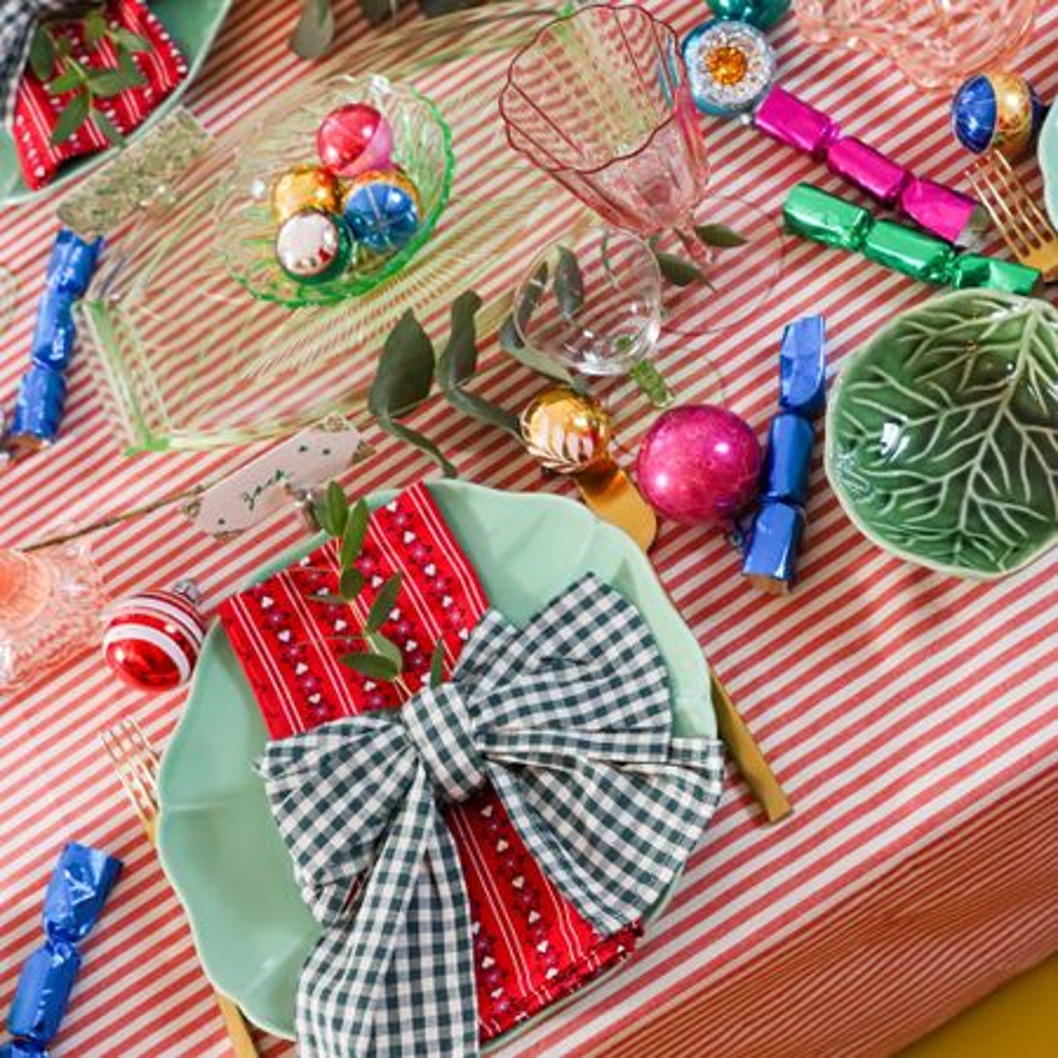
What distance separates the red patterned napkin near (x=325, y=692) from the pink christmas cracker near (x=868, y=168)? Tell me briefly. 40.3 centimeters or so.
What distance separates pixel (x=814, y=539) from pixel (x=229, y=737)? Tell me briefly. 31.9 centimeters or so.
What distance separates the mistletoe sprig near (x=356, y=584) from pixel (x=250, y=92)? Tell me briefly. 39.0 centimeters or so.
What distance separates pixel (x=812, y=193) from the blue christmas cracker near (x=788, y=457)? Tell me briefly. 15.5 centimeters or so.
